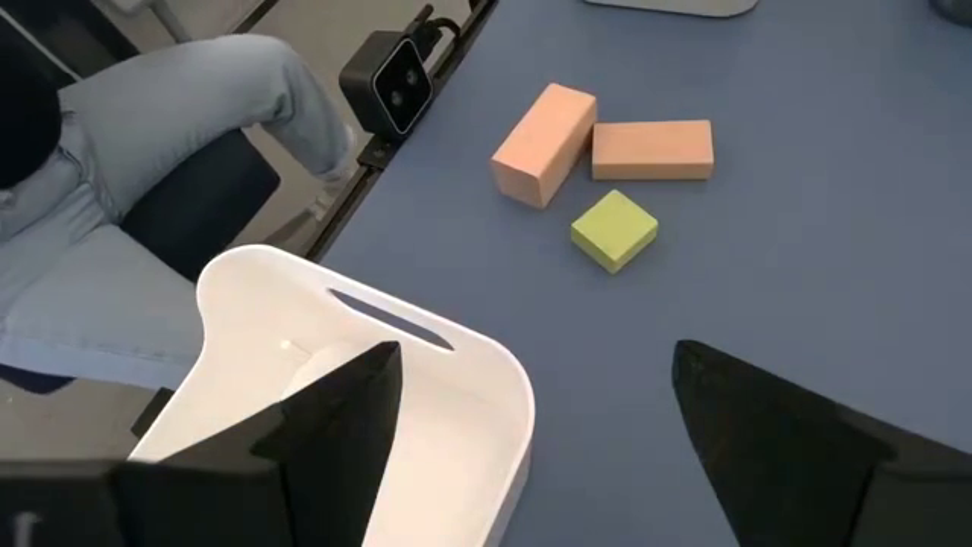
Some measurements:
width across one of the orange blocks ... 3.1 centimeters
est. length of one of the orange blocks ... 6.0 centimeters
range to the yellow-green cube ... 23.4 centimeters
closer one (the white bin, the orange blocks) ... the white bin
